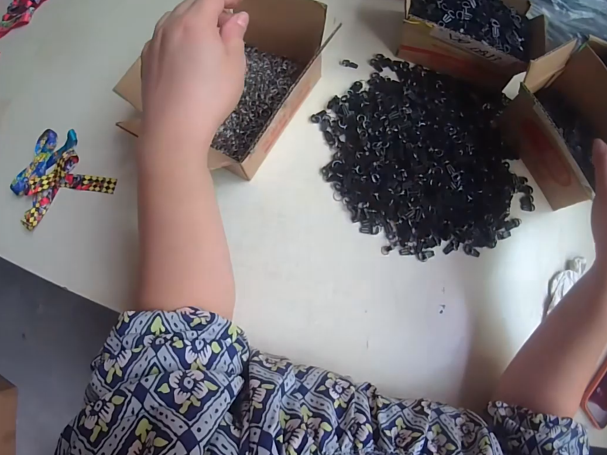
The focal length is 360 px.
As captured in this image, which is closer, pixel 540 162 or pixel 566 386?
pixel 566 386

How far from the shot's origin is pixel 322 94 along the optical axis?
0.431m

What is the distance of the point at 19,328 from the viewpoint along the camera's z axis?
1.109 metres

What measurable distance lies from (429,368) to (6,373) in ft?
5.587

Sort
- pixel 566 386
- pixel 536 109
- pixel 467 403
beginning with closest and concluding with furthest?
pixel 566 386
pixel 536 109
pixel 467 403

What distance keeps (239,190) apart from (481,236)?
285mm

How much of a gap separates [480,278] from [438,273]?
0.177 ft

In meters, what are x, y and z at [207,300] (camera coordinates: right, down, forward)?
(-0.080, 0.059, 0.290)

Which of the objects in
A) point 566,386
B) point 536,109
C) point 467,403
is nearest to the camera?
point 566,386

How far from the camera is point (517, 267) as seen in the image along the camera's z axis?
0.380m

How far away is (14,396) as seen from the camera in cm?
95.5

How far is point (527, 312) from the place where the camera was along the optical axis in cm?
36.9

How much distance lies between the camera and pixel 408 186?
38.4 centimetres

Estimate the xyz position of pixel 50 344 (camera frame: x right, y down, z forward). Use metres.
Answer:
(-0.974, 0.417, 1.084)

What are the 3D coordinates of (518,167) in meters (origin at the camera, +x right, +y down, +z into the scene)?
(0.273, -0.085, 0.399)

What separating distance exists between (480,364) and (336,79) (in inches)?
15.26

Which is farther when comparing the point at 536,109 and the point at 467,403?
the point at 467,403

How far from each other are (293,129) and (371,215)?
13.9 centimetres

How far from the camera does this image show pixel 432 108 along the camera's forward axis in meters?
0.396

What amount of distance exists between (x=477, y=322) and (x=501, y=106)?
286 mm

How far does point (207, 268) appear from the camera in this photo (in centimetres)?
28.1

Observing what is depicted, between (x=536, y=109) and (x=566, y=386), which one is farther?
(x=536, y=109)

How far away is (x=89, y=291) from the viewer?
15.44 inches
